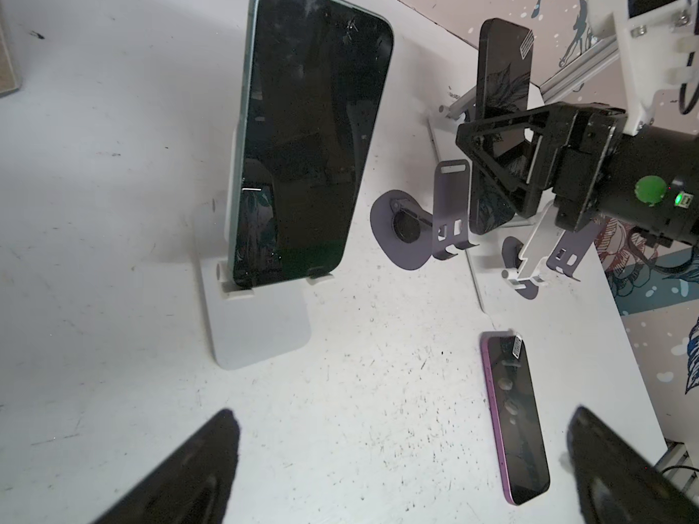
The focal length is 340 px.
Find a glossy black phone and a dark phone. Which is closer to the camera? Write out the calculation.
Glossy black phone: at (320, 46), depth ~ 15.5 cm
Dark phone: at (522, 461), depth ~ 35.0 cm
Depths: 15.5 < 35.0
Answer: glossy black phone
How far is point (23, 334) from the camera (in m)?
0.176
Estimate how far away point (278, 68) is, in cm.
14.9
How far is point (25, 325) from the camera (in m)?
0.178
